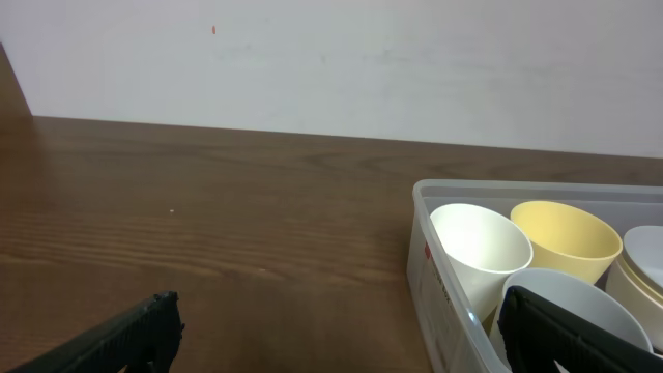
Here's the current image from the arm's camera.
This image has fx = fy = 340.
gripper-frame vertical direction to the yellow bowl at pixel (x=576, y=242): down
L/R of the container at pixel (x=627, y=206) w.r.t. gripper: right
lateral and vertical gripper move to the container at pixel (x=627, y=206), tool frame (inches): right by 10.8, down by 3.2
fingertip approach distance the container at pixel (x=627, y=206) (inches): 8.0
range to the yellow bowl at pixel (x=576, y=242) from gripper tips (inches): 10.9
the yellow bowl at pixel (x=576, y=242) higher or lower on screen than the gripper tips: higher
